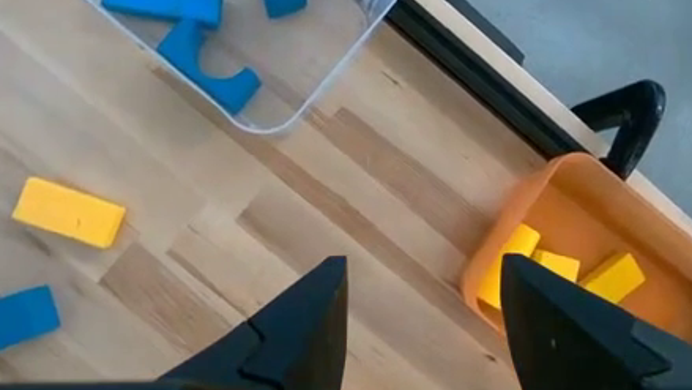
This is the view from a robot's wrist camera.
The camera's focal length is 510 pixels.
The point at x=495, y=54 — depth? The depth is 0.395 m.
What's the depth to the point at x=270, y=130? Roughly 0.373 m from the viewpoint.
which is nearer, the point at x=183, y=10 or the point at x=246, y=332 It's the point at x=246, y=332.
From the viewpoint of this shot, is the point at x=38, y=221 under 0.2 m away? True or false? false
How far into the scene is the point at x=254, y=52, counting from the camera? The depth is 0.378 m.
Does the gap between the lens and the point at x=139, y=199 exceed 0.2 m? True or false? true
